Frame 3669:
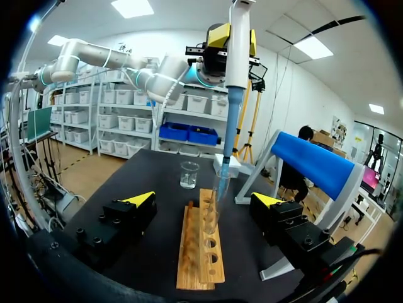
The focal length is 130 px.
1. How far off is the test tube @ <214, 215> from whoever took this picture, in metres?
Roughly 0.196 m.
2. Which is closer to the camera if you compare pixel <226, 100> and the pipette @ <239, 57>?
The pipette @ <239, 57> is the nearer one.
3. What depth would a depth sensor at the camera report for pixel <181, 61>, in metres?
Maybe 0.330 m.
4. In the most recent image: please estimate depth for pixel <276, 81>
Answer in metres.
Roughly 2.179 m from the viewpoint.
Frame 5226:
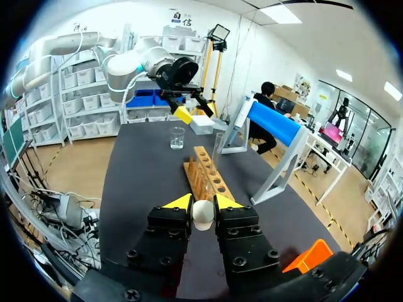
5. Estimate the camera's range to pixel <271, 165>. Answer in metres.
1.910 m from the camera.
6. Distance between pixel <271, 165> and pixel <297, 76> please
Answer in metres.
~3.341 m
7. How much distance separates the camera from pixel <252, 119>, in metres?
Its depth is about 0.445 m.
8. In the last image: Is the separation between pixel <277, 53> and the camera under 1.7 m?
No.
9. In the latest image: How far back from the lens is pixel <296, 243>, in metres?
Pixel <296, 243> sits about 0.247 m away.
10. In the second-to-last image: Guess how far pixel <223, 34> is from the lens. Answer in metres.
Maybe 0.107 m.
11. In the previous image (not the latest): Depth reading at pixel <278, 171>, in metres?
0.396 m, roughly.
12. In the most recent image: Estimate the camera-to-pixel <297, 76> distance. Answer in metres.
The depth is 3.009 m.
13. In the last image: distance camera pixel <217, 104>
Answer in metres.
2.723 m or so.
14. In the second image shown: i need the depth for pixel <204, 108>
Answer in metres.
Close to 0.356 m.
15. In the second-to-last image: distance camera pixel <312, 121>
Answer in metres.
Roughly 2.463 m from the viewpoint.
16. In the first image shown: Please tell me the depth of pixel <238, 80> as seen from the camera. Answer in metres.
It's about 0.119 m away.
